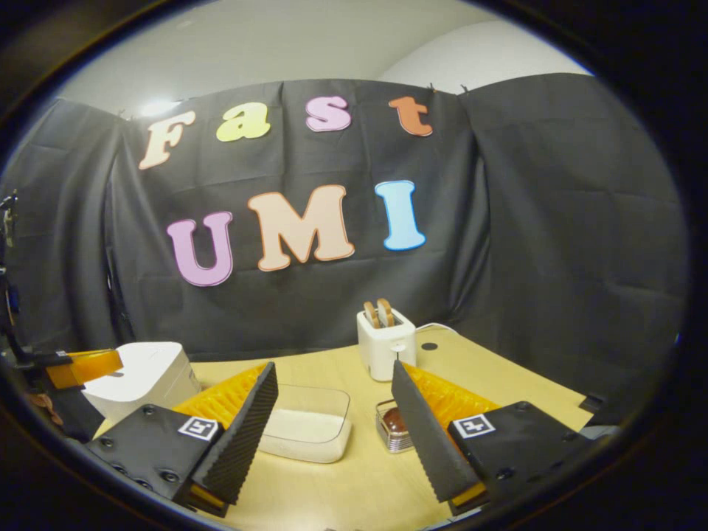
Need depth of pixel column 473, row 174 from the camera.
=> Roughly 0.931 m from the viewpoint.
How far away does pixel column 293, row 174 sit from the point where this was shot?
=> 0.809 m from the camera.
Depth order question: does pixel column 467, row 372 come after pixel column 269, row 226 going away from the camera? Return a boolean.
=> false
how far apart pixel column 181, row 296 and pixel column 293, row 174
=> Around 0.689 m, point to point.
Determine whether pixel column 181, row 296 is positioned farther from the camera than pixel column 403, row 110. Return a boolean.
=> false
